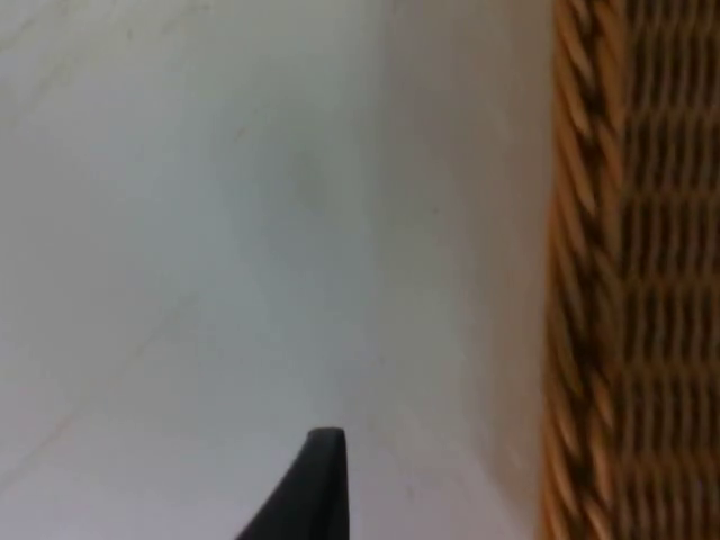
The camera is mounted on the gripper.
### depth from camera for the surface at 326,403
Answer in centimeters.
20.5 centimeters

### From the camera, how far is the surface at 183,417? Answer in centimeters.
19.9 centimeters

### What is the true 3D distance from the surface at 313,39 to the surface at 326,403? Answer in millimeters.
111 millimeters

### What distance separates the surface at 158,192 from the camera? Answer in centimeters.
20.4 centimeters

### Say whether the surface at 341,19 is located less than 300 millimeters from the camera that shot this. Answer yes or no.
yes

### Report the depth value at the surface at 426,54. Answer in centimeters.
21.8 centimeters

